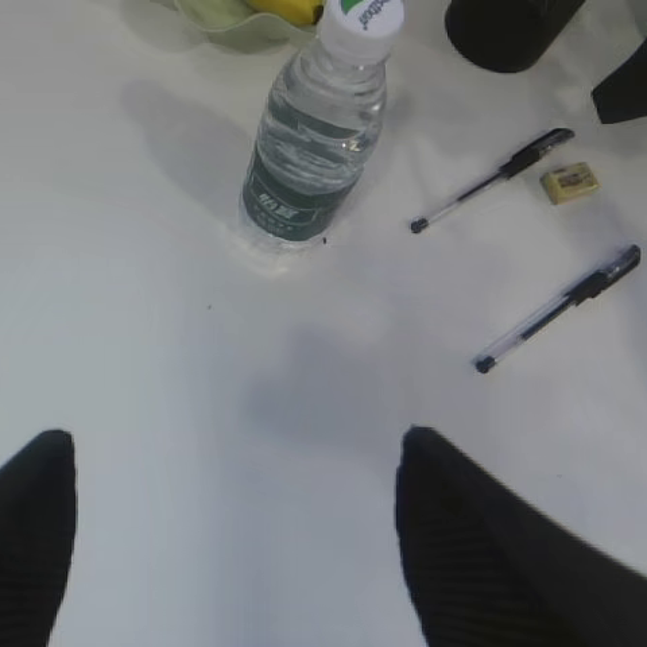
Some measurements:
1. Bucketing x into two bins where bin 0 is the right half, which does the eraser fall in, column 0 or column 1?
Column 0.
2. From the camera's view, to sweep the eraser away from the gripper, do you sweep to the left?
No.
